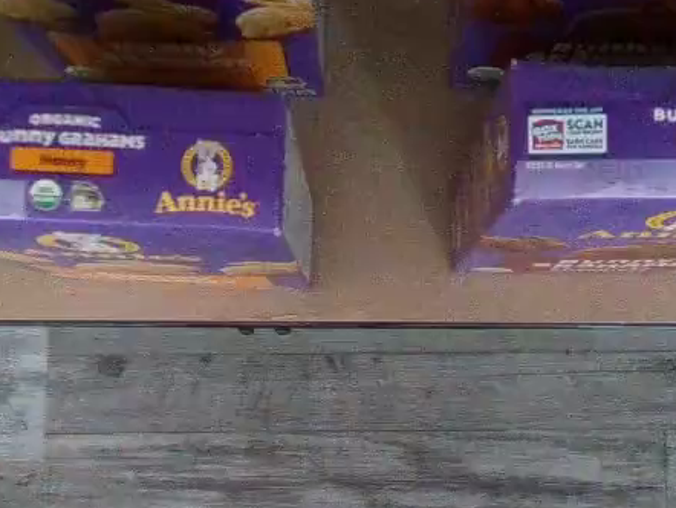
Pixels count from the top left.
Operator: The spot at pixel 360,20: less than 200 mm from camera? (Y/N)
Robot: N.
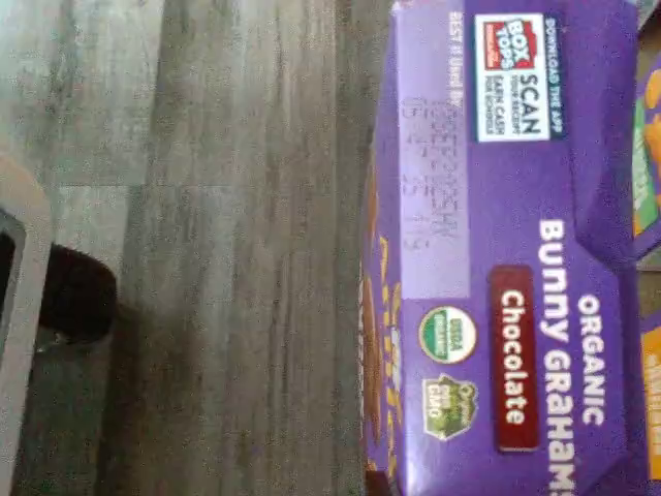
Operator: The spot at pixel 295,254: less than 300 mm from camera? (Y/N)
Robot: N.
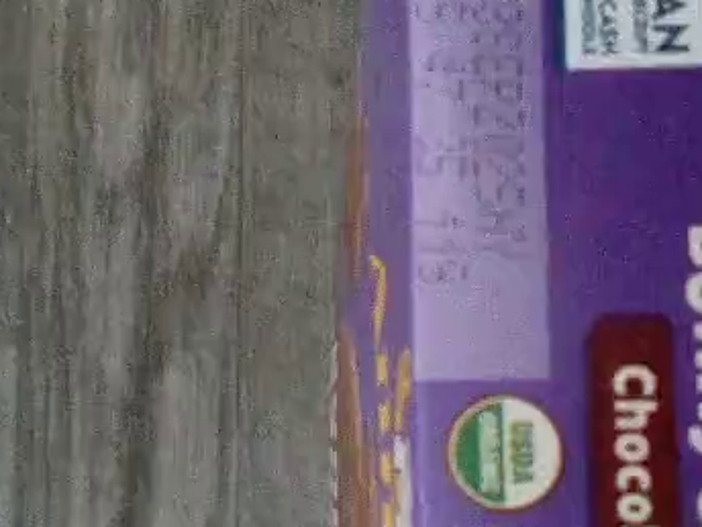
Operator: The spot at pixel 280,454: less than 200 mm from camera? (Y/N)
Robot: N.
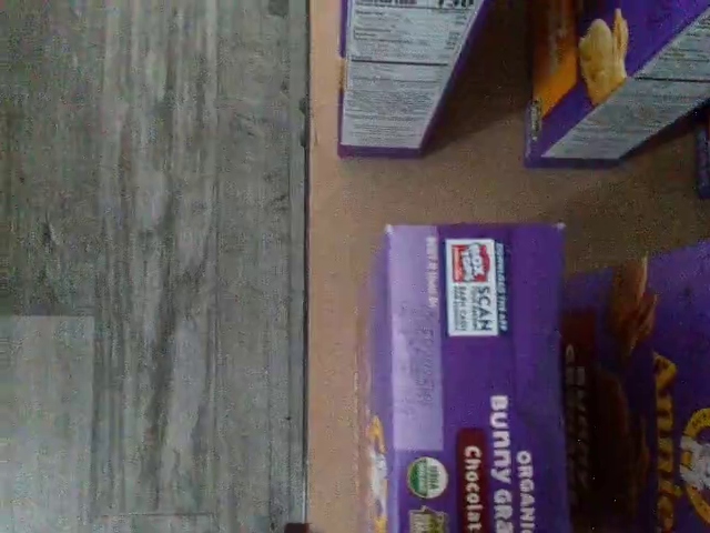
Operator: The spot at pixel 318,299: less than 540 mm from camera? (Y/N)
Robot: Y.
